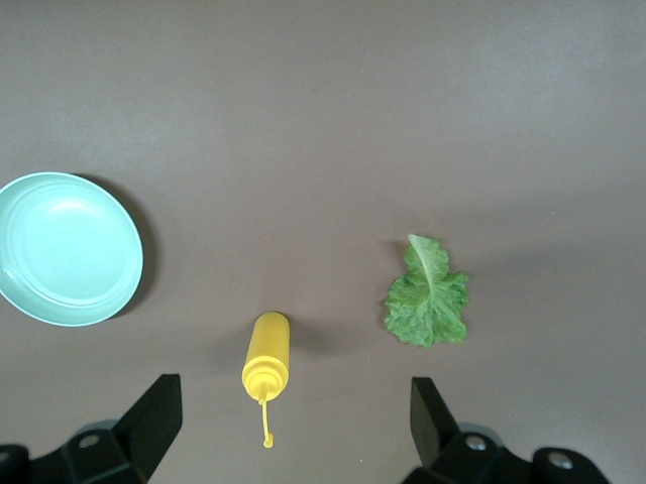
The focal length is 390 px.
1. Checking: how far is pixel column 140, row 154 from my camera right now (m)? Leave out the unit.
0.484
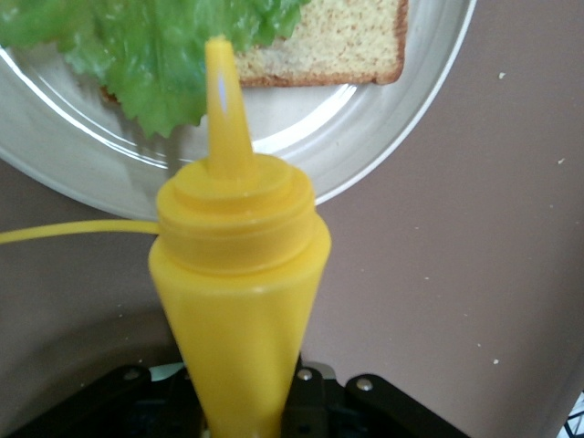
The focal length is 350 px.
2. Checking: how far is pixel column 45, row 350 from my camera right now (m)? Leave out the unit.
0.175
